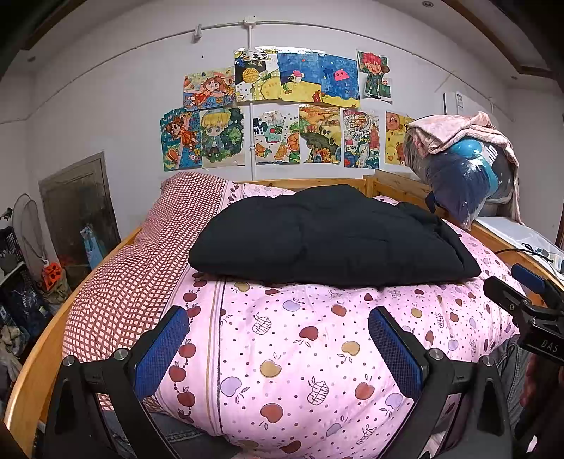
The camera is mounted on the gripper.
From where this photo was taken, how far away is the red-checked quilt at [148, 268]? 30.8 centimeters
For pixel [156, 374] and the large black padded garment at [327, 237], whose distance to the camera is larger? The large black padded garment at [327, 237]
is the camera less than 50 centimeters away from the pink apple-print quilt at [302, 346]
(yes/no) Yes
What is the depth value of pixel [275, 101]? 104.8 centimeters
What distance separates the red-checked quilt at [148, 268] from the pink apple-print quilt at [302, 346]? 26.7 centimeters
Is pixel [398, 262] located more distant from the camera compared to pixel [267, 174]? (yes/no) No
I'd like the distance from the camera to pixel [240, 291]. 26.9 centimeters
